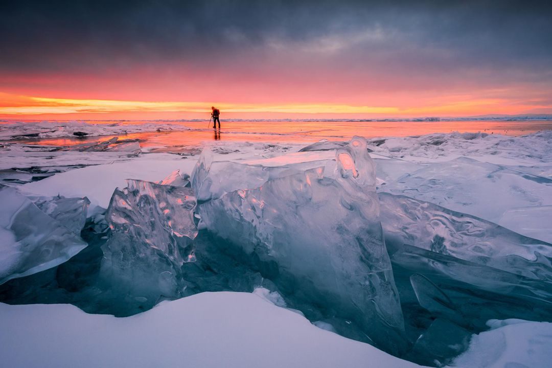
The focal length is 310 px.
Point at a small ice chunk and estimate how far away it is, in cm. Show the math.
Location: (65, 210)
Edges: (31, 198), (85, 217)
Apparent size = √((85 - 31)² + (217 - 198)²) = 57 px
Actual size ≈ 26.1 cm
Distance = focal length × actual size / apparent size = 310 × 26.1 / 57 = 141.9 cm
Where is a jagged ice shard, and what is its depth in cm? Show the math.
Location: (318, 241)
Edges: (201, 161), (405, 339)
Apparent size = √((405 - 201)² + (339 - 161)²) = 271 px
Actual size ≈ 93.1 cm
Distance = focal length × actual size / apparent size = 310 × 93.1 / 271 = 106.5 cm
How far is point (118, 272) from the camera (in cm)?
105.4
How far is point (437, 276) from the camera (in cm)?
108.3
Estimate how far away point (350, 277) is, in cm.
96.8
